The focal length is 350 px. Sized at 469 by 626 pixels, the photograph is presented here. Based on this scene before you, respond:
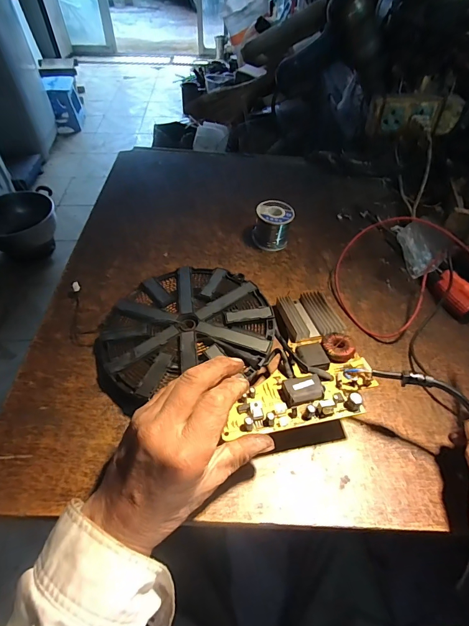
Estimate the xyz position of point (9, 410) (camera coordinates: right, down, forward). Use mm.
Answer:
(-215, 93, 332)

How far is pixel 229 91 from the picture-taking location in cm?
205.2

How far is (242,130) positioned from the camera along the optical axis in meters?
2.120

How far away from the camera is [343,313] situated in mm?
443

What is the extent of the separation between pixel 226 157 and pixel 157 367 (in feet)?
1.676

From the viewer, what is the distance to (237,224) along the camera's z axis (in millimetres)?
539

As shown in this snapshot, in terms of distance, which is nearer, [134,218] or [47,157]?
[134,218]

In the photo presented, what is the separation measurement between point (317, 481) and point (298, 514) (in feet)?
0.108

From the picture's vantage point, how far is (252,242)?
0.512 m

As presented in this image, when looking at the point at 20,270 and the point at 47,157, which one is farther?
the point at 47,157

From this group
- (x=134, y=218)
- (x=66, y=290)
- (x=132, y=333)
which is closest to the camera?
(x=132, y=333)

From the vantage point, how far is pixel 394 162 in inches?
25.05

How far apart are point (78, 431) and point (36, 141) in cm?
242.4

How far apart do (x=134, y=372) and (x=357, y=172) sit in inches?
22.23

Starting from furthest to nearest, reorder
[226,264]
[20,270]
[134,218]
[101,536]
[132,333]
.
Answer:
[20,270]
[134,218]
[226,264]
[132,333]
[101,536]

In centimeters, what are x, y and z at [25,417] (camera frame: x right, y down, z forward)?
(-19.9, 9.9, 33.0)

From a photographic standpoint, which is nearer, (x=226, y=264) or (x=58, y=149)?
(x=226, y=264)

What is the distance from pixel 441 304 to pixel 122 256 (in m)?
0.432

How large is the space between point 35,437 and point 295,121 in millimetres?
1635

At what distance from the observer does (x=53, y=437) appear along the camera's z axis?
319mm

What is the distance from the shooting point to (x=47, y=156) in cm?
228.6

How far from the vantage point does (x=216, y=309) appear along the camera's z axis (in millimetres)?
389

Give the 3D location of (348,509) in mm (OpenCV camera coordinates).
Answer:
(98, 171, 301)
